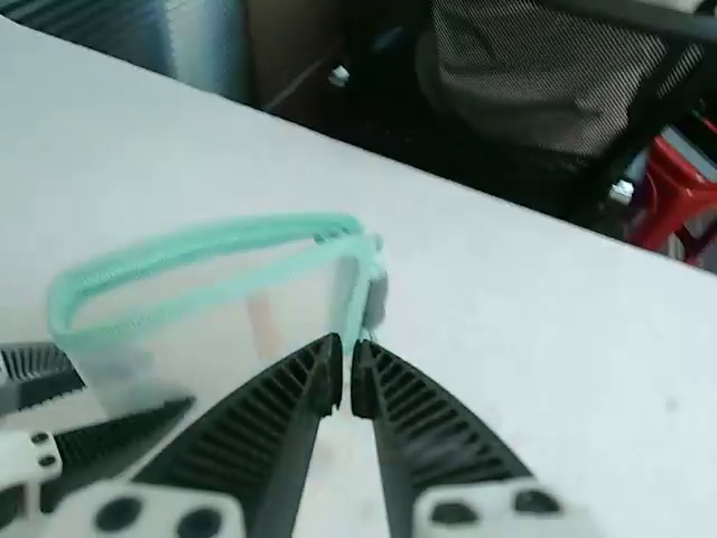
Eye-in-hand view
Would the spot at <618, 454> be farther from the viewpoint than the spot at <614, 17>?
No
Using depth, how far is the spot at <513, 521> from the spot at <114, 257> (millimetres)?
403 millimetres or so.
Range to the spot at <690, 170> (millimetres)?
About 1051 millimetres from the camera.
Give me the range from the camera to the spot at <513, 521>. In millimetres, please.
It's 73 millimetres away.
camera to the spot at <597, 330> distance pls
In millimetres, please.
Depth: 437 millimetres.
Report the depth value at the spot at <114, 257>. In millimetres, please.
It's roughly 404 millimetres from the lens.
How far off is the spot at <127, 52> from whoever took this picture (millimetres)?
About 817 millimetres from the camera.
